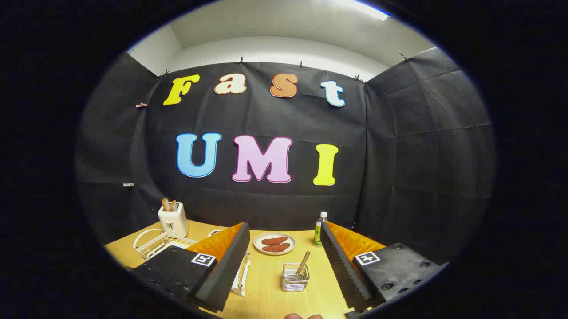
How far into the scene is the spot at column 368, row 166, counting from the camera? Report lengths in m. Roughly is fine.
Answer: around 0.96 meters
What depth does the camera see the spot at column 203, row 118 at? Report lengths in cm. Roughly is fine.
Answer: around 78 centimeters
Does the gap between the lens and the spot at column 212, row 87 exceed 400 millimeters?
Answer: yep
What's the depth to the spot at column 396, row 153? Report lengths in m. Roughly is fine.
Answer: around 0.74 meters
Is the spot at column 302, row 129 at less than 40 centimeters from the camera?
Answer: nope
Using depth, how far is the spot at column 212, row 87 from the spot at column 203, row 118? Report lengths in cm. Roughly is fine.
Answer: around 29 centimeters
